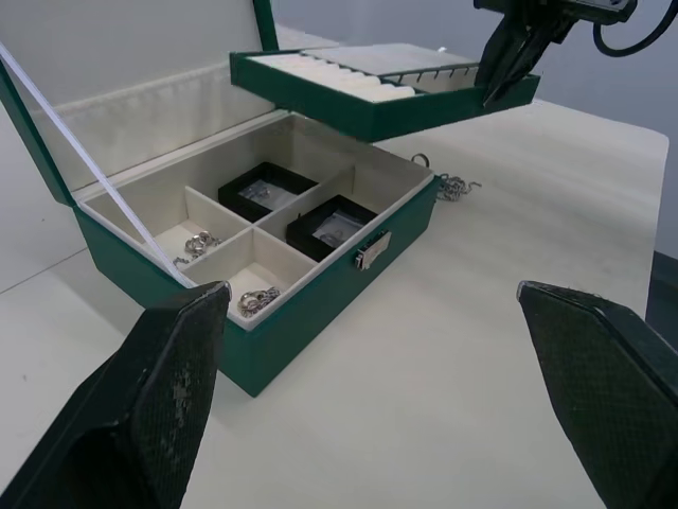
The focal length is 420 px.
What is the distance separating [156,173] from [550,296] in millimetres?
296

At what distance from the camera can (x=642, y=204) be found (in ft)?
1.459

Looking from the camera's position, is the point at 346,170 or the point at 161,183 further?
the point at 346,170

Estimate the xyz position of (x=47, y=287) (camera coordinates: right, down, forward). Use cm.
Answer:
(-20.9, 2.6, 29.5)

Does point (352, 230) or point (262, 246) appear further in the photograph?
point (352, 230)

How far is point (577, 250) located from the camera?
1.230 ft

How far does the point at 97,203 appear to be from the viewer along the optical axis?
11.00 inches

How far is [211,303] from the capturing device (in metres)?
0.089

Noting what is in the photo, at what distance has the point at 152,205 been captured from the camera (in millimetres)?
312

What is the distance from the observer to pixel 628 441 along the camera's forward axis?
0.064 meters

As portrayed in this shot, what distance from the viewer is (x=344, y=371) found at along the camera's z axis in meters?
0.262

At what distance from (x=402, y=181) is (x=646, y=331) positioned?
0.304m

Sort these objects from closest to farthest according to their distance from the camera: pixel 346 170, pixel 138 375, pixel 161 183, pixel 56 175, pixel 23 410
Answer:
pixel 138 375 → pixel 23 410 → pixel 56 175 → pixel 161 183 → pixel 346 170

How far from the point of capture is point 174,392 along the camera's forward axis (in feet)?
0.224

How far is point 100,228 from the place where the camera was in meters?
0.266

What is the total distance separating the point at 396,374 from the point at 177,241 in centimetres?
19.4

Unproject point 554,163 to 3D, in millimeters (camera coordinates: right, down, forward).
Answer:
(261, -107, 504)

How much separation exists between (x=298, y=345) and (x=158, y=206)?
0.156 metres

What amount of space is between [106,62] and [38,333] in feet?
0.611

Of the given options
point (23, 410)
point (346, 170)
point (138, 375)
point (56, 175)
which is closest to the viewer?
point (138, 375)

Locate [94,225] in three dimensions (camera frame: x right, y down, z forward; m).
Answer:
(-0.159, -0.017, 0.269)

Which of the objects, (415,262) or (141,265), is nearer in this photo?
(141,265)

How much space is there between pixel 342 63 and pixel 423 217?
143 millimetres
